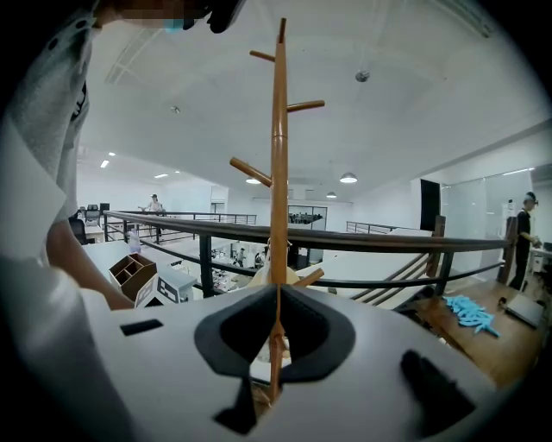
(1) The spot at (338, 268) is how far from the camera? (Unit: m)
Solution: 1.96 meters
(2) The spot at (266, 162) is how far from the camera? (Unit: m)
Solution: 4.62 meters
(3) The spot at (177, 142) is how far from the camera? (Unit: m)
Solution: 3.16 meters
